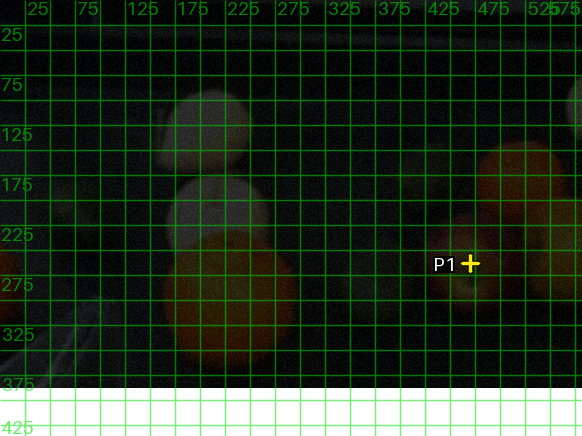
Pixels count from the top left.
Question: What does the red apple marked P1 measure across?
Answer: 8.2 centimetres.

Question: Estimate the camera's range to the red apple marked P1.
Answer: 68.6 centimetres.

